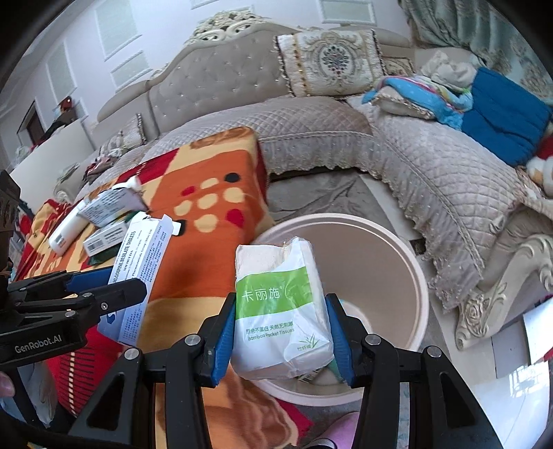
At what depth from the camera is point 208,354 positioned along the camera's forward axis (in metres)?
0.070

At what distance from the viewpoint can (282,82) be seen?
1.140 m

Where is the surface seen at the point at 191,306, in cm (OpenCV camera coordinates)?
(-8.0, 5.7, 17.9)

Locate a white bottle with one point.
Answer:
(65, 231)

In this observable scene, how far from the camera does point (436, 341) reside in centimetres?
46.3

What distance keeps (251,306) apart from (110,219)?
317 mm

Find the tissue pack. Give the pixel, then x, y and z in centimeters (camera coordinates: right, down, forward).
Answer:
[280, 304], at (0.1, 3.0, 10.4)

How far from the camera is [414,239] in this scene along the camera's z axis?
0.729m

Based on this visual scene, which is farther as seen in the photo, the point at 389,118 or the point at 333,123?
the point at 333,123

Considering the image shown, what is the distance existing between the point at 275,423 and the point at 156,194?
1.367 feet

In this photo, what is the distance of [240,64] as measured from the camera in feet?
3.418

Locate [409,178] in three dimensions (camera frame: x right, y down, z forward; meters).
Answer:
(0.484, -0.249, 0.654)

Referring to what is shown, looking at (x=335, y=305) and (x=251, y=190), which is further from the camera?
(x=251, y=190)

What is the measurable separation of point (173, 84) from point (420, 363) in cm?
184.9

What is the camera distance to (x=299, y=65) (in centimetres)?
96.9

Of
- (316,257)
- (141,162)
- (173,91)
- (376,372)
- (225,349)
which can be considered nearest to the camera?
(376,372)

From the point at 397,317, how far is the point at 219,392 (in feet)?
0.848

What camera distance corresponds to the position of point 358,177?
1076 mm

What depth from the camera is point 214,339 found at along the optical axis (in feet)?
0.251
